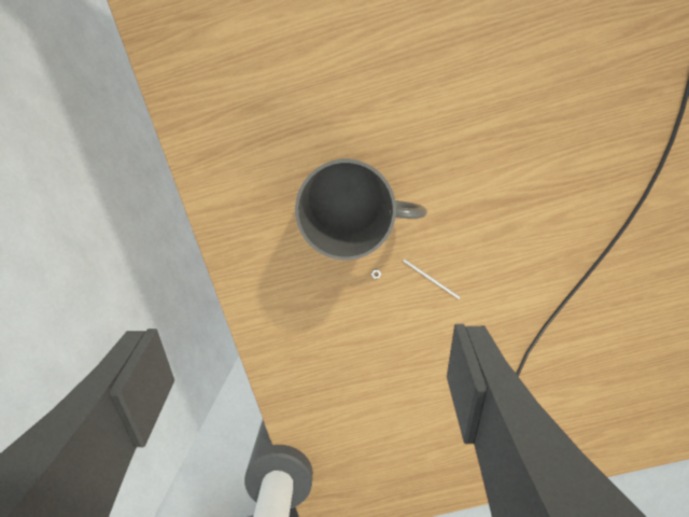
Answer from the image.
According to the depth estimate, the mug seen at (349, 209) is 474 millimeters from the camera.
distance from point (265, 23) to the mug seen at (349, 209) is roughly 212 millimeters
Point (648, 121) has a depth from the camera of 454 millimeters.
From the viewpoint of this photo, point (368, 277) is 497 millimeters away.
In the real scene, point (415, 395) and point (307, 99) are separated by 384 millimeters, point to point.
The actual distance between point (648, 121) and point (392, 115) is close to 281 millimeters.
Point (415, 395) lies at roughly 536 millimeters from the camera.
